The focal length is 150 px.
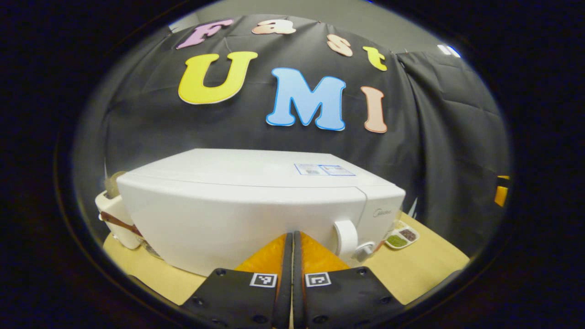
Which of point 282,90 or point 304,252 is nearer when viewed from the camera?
point 304,252

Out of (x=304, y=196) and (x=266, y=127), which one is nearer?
(x=304, y=196)

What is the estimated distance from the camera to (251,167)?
22.2 centimetres

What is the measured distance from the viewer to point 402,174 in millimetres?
733

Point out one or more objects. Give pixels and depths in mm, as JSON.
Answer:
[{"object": "handle", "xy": [346, 236], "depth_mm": 126}]

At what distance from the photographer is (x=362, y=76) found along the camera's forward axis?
61.3 centimetres

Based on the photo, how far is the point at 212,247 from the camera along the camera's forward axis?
0.134m

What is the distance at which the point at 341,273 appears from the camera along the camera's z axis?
6.2cm

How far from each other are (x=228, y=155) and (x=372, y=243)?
339mm

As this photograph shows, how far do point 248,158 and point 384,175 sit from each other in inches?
29.09

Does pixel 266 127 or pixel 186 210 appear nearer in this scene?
pixel 186 210

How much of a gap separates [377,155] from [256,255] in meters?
0.775

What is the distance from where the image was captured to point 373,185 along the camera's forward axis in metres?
0.173

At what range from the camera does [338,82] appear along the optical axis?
0.581 m

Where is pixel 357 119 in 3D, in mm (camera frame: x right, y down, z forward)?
(318, -270, 639)

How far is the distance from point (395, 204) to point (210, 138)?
2.040ft

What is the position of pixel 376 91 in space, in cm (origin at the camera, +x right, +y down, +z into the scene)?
(49.6, -51.6, 65.1)

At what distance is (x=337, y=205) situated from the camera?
13.9 centimetres
